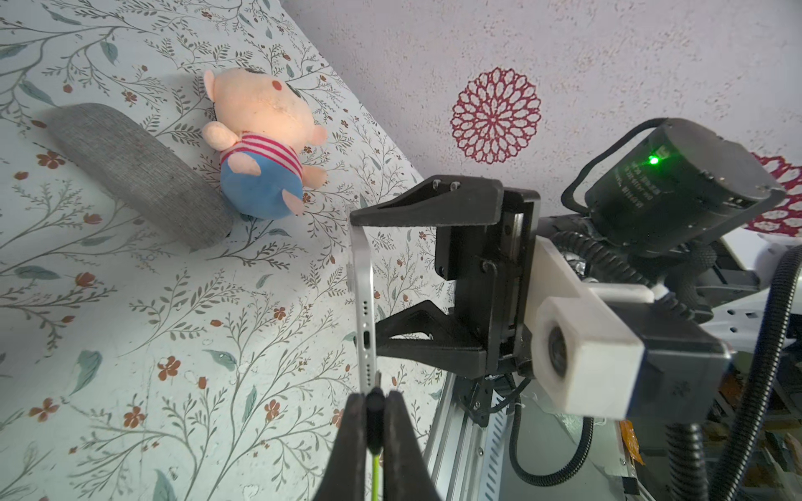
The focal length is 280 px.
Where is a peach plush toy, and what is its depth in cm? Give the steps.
Pixel: (260, 132)
Edges: (264, 74), (264, 218)
Size in pixels = 218 − 74 = 144 px
Physical size ≈ 15.9 cm
Distance from the camera = focal length × physical size ÷ size in pixels = 280 × 15.9 ÷ 144 = 30.9 cm
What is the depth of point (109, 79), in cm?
29.5
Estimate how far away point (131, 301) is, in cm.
23.1
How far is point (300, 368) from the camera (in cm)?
28.6
